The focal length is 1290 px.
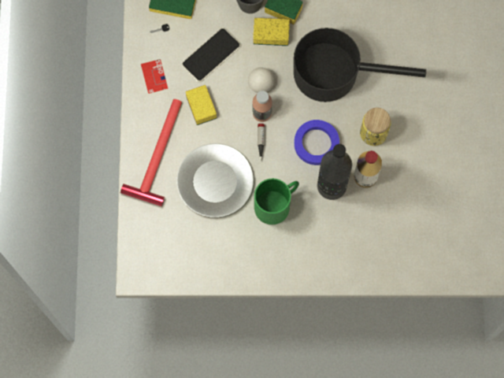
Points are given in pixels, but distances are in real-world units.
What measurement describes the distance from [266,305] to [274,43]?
863 mm

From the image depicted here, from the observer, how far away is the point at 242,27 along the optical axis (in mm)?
3388

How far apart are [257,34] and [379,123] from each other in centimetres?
40.7

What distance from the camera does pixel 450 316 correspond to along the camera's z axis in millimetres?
3822

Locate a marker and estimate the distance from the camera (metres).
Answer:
(261, 138), 3.285 metres

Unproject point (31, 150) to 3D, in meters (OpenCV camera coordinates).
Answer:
(-0.524, -0.093, 3.071)

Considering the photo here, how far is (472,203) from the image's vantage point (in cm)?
325.7

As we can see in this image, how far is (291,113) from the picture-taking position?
332.3 centimetres

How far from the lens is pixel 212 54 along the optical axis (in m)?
3.358

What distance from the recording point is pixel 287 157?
3.290 meters

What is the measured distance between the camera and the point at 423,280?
320.3 cm

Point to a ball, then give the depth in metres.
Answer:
(261,79), 3.279 metres

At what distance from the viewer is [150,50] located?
132.69 inches

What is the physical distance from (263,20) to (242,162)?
0.381 metres

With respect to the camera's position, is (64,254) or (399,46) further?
(64,254)

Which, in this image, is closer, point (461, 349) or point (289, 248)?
point (289, 248)

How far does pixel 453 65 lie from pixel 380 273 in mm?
589

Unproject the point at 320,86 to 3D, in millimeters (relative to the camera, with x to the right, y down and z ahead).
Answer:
(178, -266, 3339)

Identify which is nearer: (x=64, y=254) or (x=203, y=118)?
(x=203, y=118)
